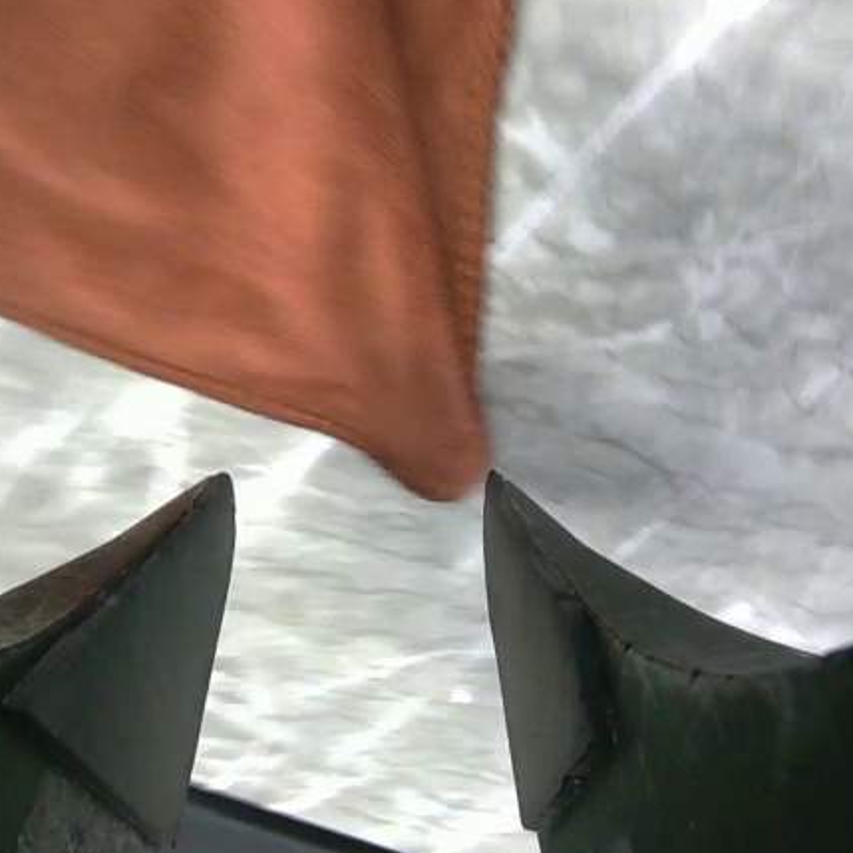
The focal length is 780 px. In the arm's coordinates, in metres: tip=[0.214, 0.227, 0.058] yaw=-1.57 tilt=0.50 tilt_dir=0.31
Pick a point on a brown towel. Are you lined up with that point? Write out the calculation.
Brown towel: at (170, 166)
Spot straight below the gripper: (387, 421)
Error right in the image ≈ -0.044 m
Error up in the image ≈ 0.057 m
Image right, in the arm's axes = (cos(yaw), sin(yaw)) = (cos(-1.57), sin(-1.57)) = (0.001, -1.000)
Image up, in the arm's axes = (-sin(yaw), cos(yaw)) = (1.000, 0.001)
Move = error right · image right + error up · image up = -0.044 · (0.001, -1.000) + 0.057 · (1.000, 0.001) = (0.057, 0.044) m
New position = tip + move = (0.214, 0.227) + (0.057, 0.044) = (0.271, 0.271) m
Distance to move = √(0.057² + 0.044²) = 0.072 m
Lined up (within 0.02 m)? 0.072 ≥ 0.02, so no
